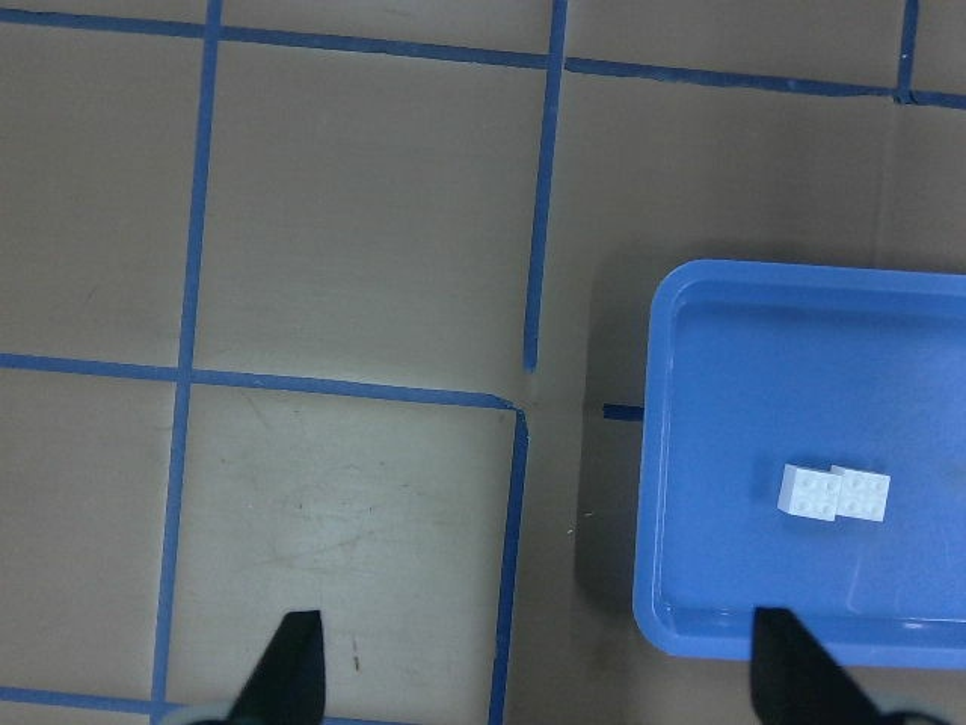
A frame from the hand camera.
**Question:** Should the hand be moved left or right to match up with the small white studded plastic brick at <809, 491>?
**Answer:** Easy: right.

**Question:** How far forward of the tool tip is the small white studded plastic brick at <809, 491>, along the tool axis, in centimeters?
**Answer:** Approximately 31 centimeters.

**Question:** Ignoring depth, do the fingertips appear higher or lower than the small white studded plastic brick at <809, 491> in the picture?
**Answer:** The fingertips are lower in the picture.

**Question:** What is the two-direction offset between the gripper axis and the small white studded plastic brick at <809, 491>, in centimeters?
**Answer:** Shift 21 centimeters to the right and 6 centimeters down.

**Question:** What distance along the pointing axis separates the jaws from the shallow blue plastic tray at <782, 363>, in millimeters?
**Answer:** Approximately 341 millimeters.

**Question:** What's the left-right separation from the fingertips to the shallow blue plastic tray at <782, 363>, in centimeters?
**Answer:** 19 centimeters to the right, approximately.

